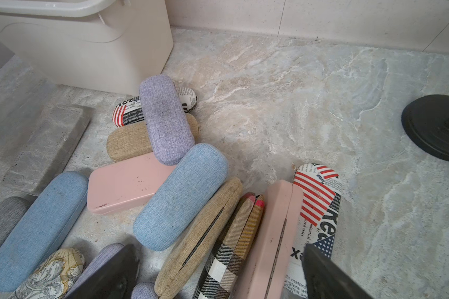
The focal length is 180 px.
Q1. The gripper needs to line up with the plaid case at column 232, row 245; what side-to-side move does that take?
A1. right: 0.017 m

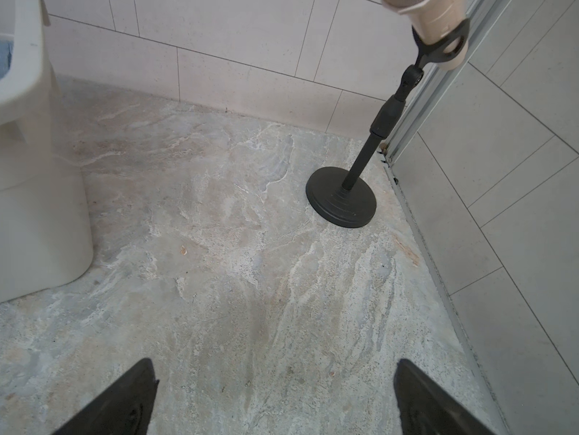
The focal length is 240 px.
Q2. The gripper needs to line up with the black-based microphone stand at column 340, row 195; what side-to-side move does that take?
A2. right: 0.103 m

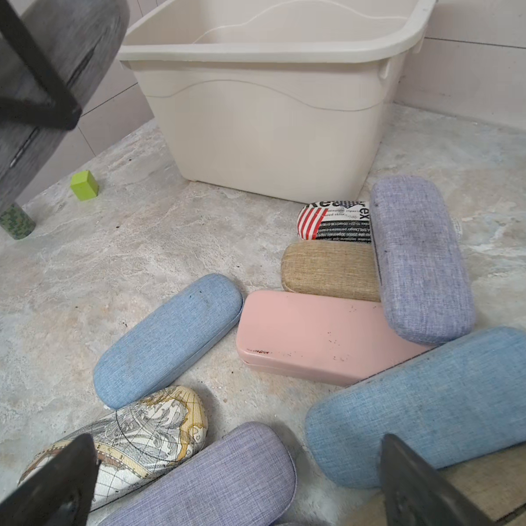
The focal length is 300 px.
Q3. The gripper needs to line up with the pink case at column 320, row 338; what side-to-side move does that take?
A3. right: 0.075 m

